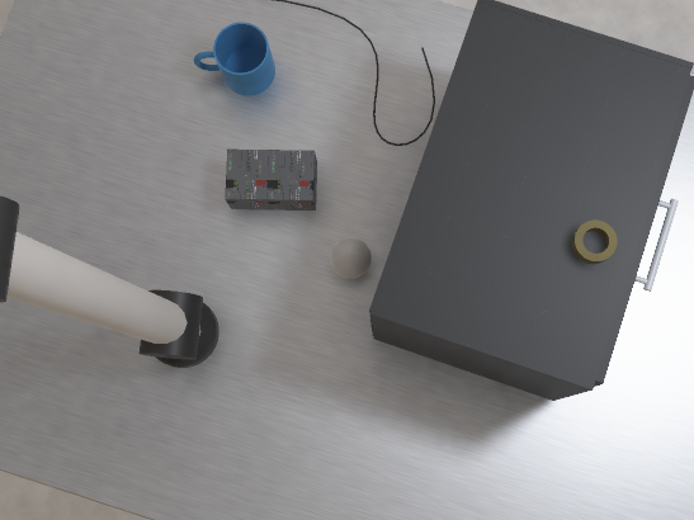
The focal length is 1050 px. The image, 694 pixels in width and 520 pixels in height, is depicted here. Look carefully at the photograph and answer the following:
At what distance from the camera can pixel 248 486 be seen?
154.8cm

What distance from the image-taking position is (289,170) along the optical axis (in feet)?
5.119

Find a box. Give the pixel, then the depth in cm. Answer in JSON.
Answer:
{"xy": [272, 179], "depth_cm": 155.9}

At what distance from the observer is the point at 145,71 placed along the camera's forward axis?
5.475 feet

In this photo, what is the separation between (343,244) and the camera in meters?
1.551

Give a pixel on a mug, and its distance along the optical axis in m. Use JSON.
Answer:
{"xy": [241, 56], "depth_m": 1.663}

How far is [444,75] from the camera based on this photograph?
164.9cm

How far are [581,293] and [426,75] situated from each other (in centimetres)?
52.6

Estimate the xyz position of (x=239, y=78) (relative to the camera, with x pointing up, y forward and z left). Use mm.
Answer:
(274, 1575, 162)

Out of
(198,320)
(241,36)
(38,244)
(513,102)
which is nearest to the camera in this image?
(38,244)

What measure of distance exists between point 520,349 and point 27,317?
2.552 ft

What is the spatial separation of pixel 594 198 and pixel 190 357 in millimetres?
594

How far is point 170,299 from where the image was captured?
146.2 cm

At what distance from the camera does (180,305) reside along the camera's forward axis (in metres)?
1.465

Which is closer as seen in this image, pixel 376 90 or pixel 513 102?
pixel 513 102

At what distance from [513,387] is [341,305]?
0.286 meters

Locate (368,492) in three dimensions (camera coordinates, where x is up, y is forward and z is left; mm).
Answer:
(-343, 1540, -32)

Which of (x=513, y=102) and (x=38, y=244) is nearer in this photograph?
(x=38, y=244)

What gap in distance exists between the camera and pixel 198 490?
1.550 m
